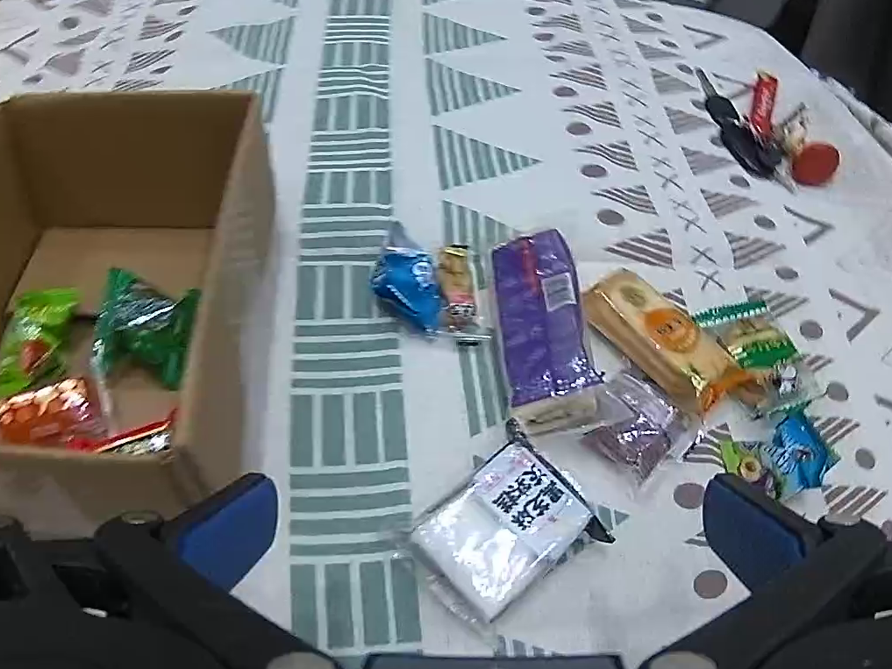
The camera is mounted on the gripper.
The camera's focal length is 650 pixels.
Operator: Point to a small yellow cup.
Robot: I can't see the small yellow cup here.
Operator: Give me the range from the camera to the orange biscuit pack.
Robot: 13.4 inches or so.
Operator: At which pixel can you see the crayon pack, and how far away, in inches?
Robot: I don't see the crayon pack anywhere in the frame.
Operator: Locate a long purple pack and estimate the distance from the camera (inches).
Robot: column 540, row 334, 12.8 inches
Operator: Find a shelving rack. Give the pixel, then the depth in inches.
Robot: There isn't a shelving rack in this view.
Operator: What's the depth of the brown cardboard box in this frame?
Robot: Roughly 9.4 inches from the viewpoint.
